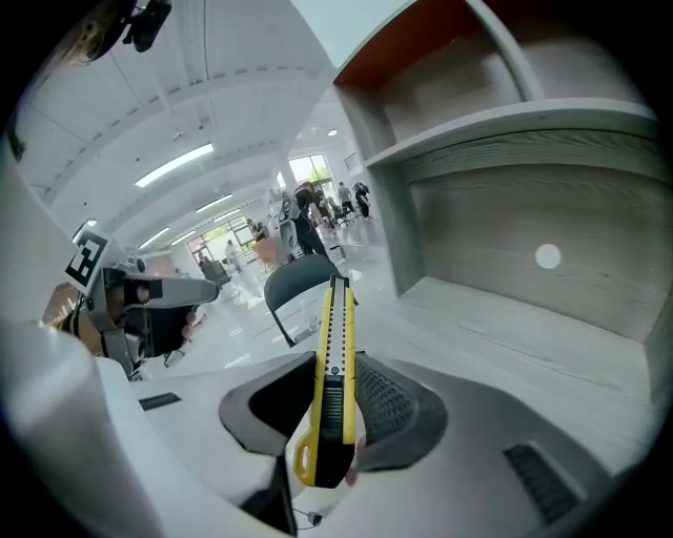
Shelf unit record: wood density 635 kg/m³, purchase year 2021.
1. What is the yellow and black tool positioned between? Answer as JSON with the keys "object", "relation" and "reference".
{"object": "yellow and black tool", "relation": "between", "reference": "the dark jaws of the gripper"}
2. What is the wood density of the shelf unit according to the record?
The wood density of the shelf unit is 635 kg/m³.
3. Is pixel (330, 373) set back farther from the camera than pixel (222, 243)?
No
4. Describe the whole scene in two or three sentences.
A wide fisheye view shows a bright indoor room with a white ceiling, strip lights and several people in the background. A gripper in the foreground holds a yellow and black tool, with an empty wooden shelf unit on the right. Another device with a black and white square marker is on the left, and a dark chair stands in the middle.
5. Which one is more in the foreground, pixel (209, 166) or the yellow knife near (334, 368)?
The yellow knife near (334, 368)
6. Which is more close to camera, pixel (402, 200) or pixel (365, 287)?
Pixel (402, 200)
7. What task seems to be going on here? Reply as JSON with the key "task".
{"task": "holding a utility knife in a gripper beside a shelf unit"}
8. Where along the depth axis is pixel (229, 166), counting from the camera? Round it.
Approximately 8 ft
